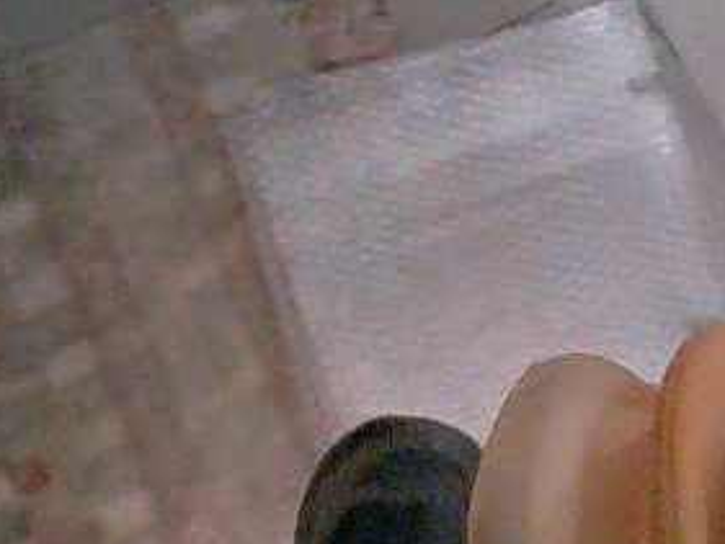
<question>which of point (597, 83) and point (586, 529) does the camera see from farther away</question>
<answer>Point (597, 83).</answer>
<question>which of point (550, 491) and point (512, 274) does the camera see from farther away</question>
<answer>Point (512, 274).</answer>
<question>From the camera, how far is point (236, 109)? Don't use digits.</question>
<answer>Seventy-four centimetres.</answer>
